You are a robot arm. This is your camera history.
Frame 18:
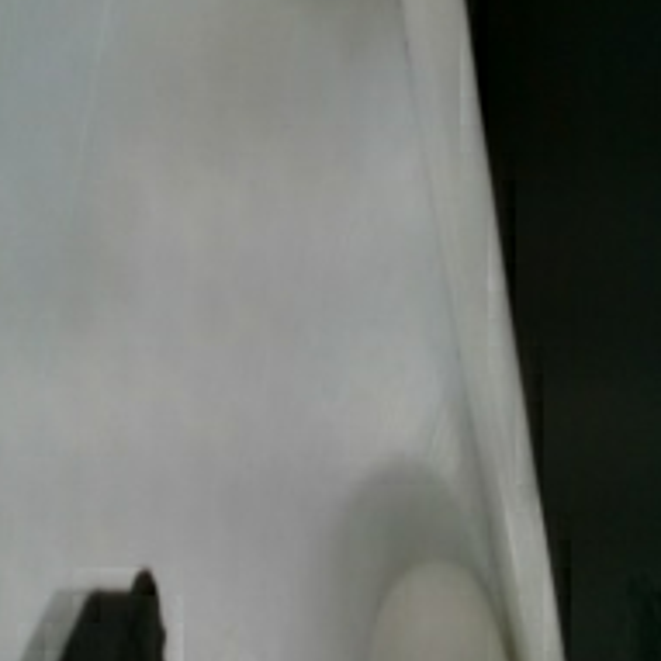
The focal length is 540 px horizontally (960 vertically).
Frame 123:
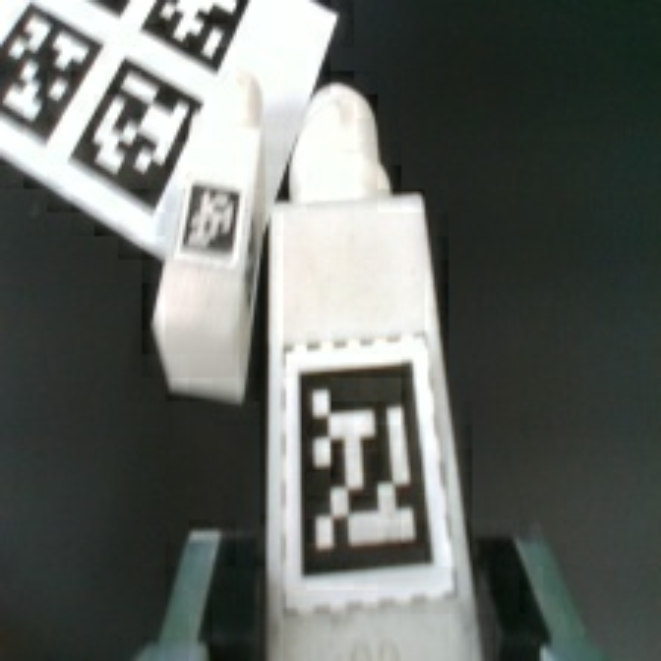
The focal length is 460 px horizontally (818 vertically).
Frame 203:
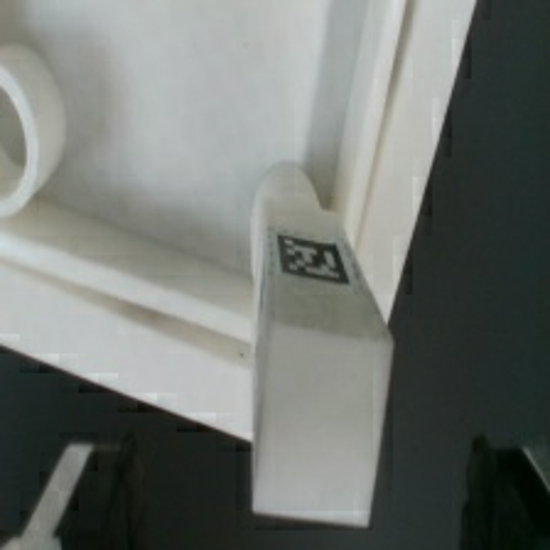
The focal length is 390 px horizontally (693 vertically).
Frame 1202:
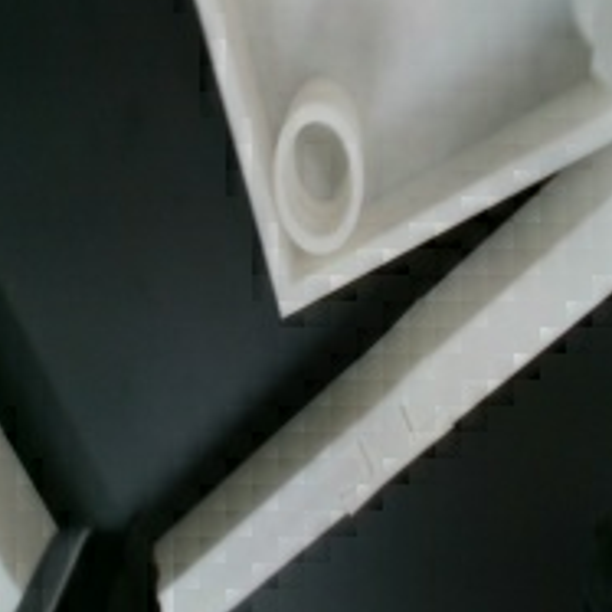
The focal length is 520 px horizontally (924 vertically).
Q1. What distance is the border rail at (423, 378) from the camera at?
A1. Around 20.4cm.

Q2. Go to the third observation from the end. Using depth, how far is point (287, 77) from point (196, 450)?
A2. 12.8cm or so.

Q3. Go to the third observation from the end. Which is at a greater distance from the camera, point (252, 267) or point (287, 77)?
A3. That would be point (287, 77).

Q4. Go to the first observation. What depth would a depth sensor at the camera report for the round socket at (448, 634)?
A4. 12.0cm.

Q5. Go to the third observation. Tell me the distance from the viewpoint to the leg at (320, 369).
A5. Roughly 9.1cm from the viewpoint.

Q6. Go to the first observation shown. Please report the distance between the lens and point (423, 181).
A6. I'd say 11.8cm.

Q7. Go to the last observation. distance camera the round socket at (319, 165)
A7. Somewhere near 20.7cm.

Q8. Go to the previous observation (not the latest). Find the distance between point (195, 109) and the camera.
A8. Somewhere near 17.0cm.

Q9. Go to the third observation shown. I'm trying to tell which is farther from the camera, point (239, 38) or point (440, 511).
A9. That's point (440, 511).

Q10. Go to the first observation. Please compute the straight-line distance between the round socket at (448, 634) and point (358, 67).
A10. Just about 7.2cm.

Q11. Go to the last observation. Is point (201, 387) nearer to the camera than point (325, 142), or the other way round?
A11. The closer one is point (325, 142).

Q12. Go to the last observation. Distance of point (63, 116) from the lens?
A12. Around 22.5cm.

